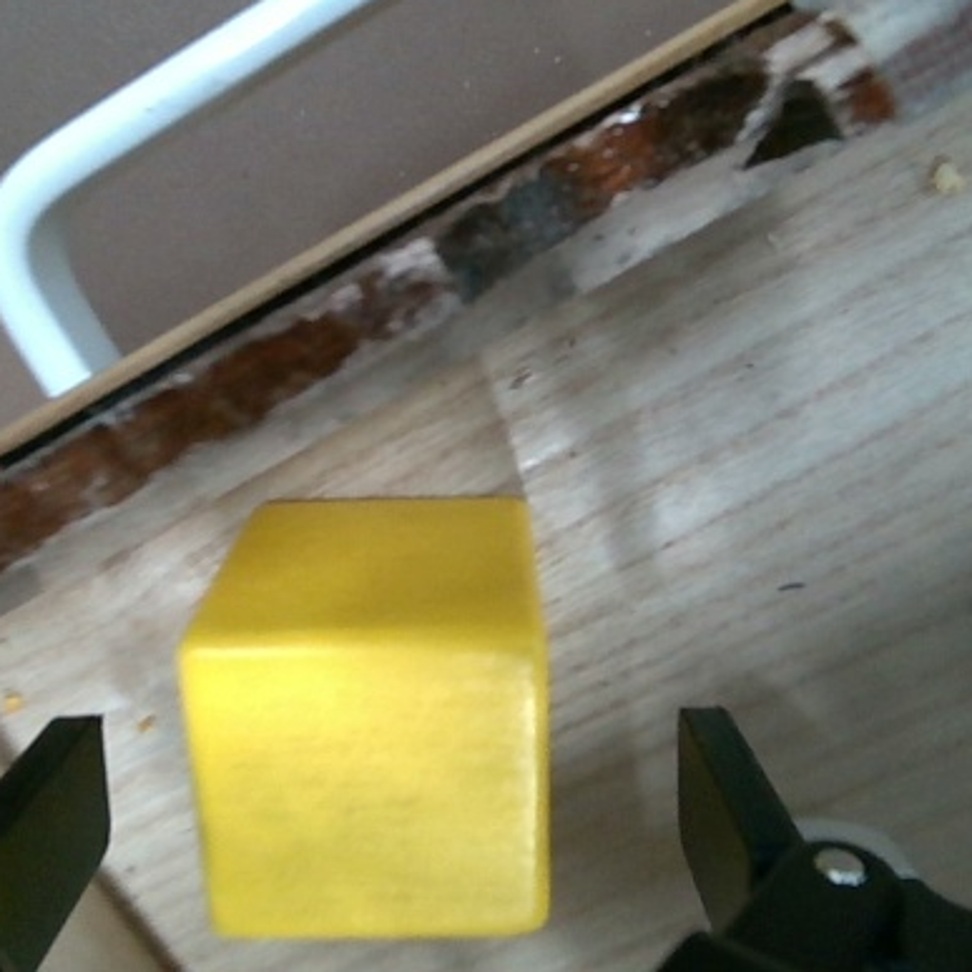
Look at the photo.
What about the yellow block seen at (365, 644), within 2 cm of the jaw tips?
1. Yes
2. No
2. No
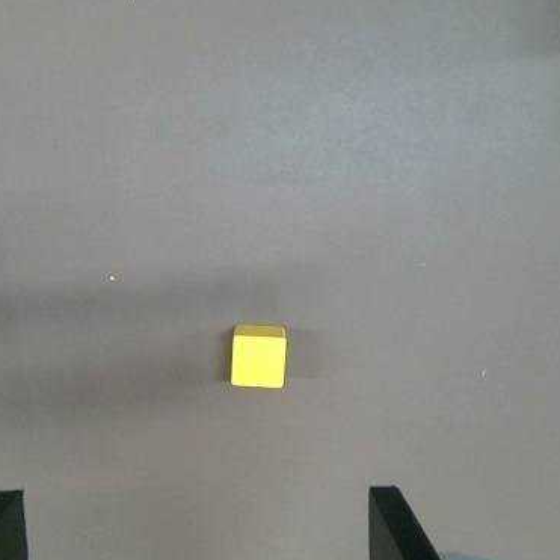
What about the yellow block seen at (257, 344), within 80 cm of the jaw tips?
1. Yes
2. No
1. Yes
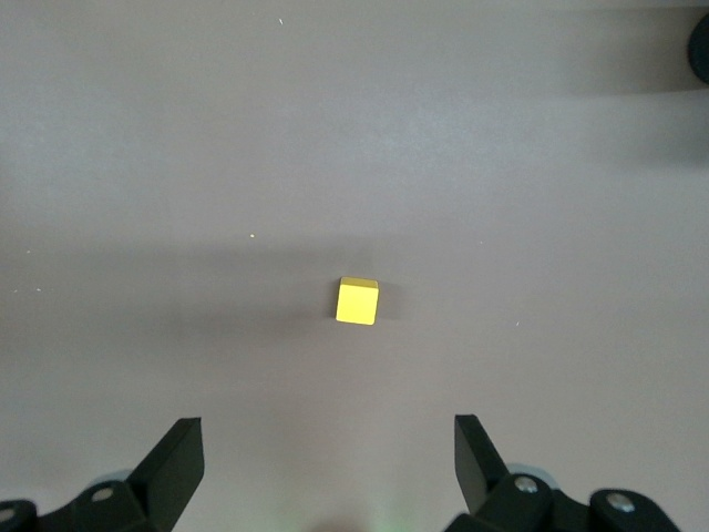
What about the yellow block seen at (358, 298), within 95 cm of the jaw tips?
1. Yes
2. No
1. Yes
